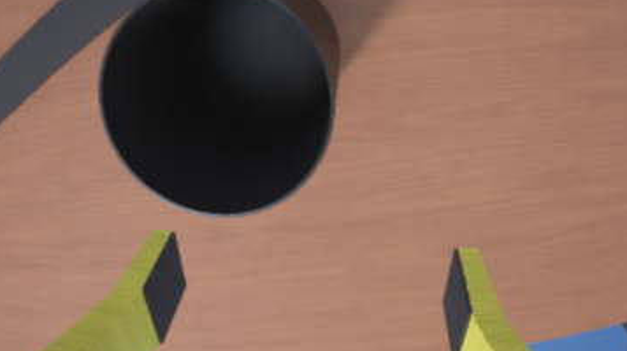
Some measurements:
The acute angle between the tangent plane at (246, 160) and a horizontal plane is 90°.
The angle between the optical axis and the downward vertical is 25°.
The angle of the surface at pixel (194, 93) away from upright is 2°.
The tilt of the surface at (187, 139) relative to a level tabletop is 90°.
